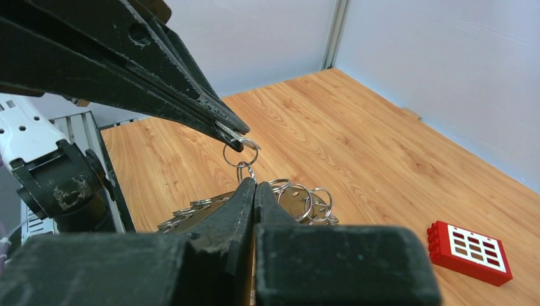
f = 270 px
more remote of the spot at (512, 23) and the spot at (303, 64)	The spot at (303, 64)
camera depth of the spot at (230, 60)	73.0cm
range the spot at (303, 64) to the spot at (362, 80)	19.2cm
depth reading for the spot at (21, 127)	31.2cm
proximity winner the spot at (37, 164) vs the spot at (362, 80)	The spot at (37, 164)
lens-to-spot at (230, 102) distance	70.0cm
